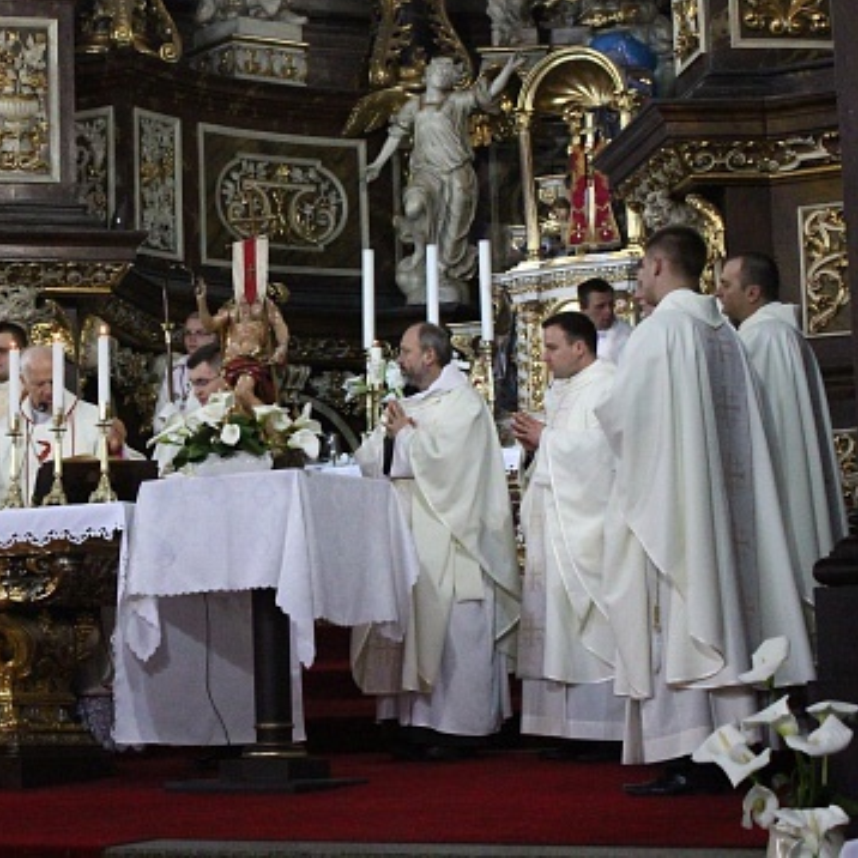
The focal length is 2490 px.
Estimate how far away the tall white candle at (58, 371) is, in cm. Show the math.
Opposite edges: (56, 335), (57, 417)
Actual size ≈ 30.9 cm
Size in the image = √((57 - 56)² + (417 - 335)²) = 82 px
Depth = focal length · actual size / size in the image = 2490 · 30.9 / 82 = 938.3 cm
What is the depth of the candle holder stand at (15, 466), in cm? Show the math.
Opposite edges: (15, 413), (15, 509)
Actual size ≈ 35.9 cm
Size in the image = 509 - 413 = 96 px
Depth = focal length · actual size / size in the image = 2490 · 35.9 / 96 = 931.2 cm
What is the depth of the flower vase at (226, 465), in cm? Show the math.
Opposite edges: (181, 468), (272, 461)
Actual size ≈ 32.3 cm
Size in the image = √((272 - 181)² + (468 - 461)²) = 91 px
Depth = focal length · actual size / size in the image = 2490 · 32.3 / 91 = 883.8 cm
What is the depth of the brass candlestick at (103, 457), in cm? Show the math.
Opposite edges: (103, 401), (102, 503)
Actual size ≈ 37.0 cm
Size in the image = √((103 - 102)² + (503 - 401)²) = 102 px
Depth = focal length · actual size / size in the image = 2490 · 37.0 / 102 = 903.2 cm
